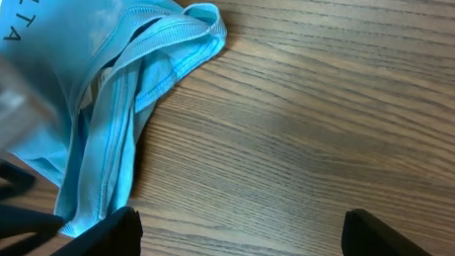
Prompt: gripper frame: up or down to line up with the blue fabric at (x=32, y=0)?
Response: up

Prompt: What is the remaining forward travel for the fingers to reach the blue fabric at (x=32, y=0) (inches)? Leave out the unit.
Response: 7.0

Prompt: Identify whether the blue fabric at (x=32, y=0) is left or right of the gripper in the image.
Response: left

